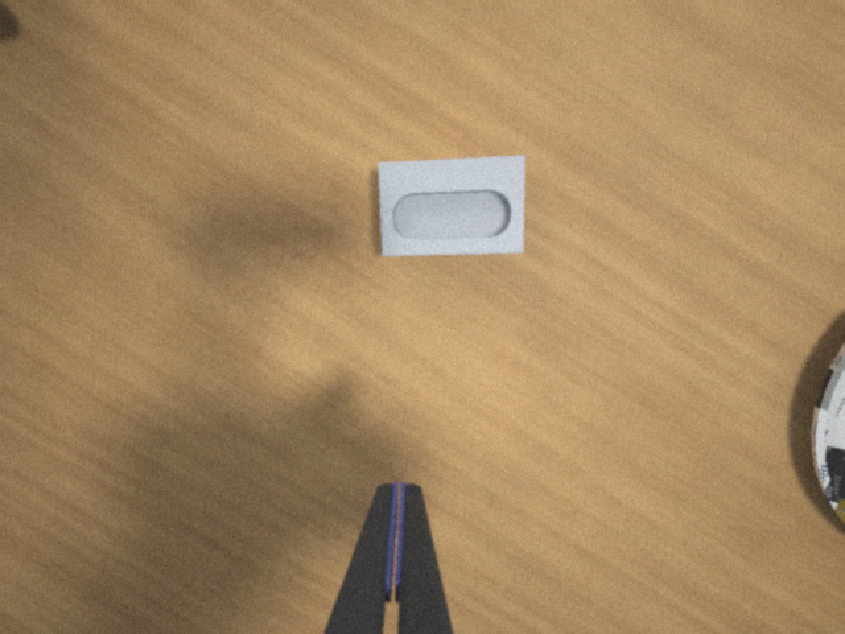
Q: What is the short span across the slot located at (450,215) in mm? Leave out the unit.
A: 20
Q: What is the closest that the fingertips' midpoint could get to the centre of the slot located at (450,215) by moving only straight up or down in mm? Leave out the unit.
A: 74
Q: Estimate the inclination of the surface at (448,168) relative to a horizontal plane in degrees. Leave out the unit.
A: 0
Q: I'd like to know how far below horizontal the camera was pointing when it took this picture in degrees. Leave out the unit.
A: 78
